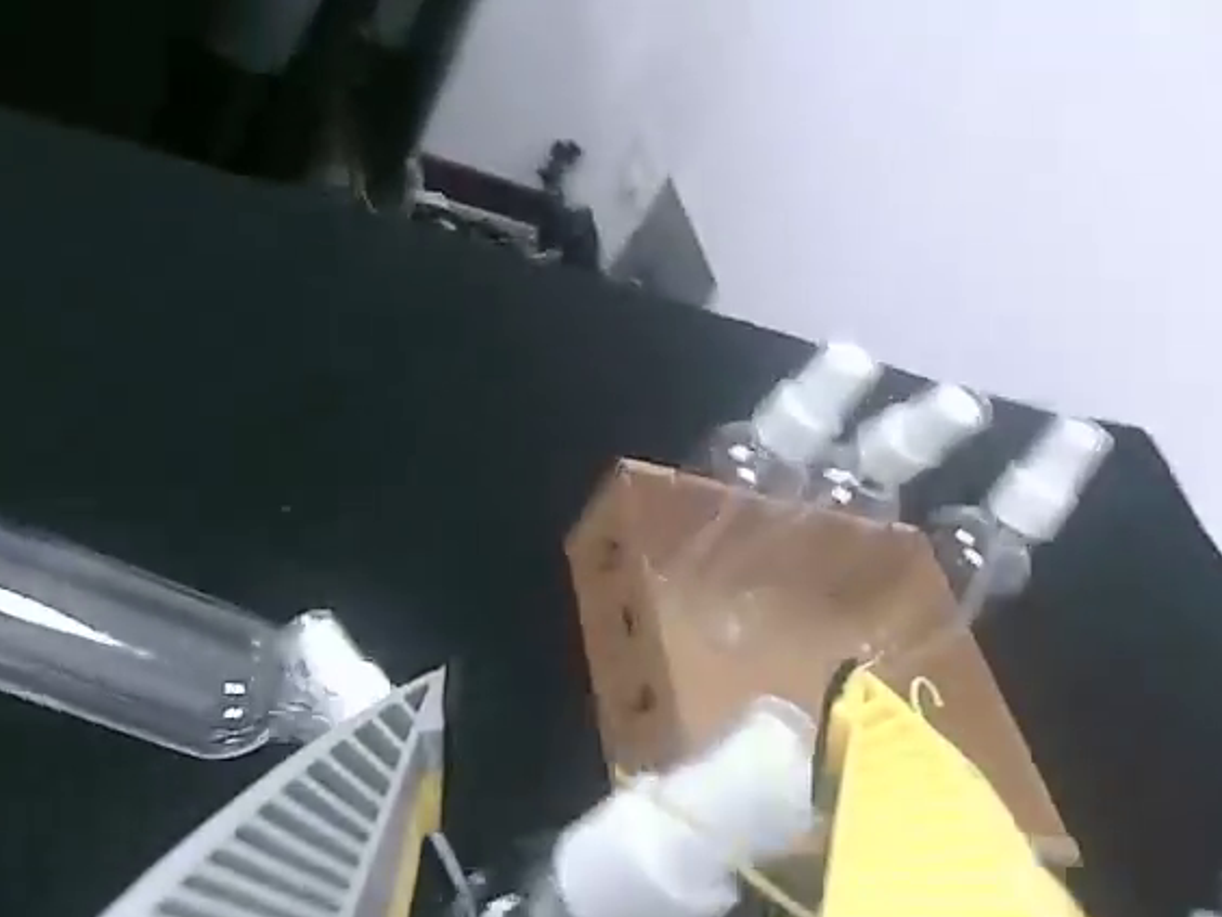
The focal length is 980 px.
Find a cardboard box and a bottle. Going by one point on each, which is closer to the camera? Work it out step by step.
Cardboard box: at (843, 584), depth ≈ 43.4 cm
Bottle: at (24, 612), depth ≈ 27.6 cm
Compare the depths: 27.6 < 43.4
Answer: bottle
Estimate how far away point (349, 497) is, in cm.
37.7
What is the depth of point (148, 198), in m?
0.436
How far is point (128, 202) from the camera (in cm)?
42.9
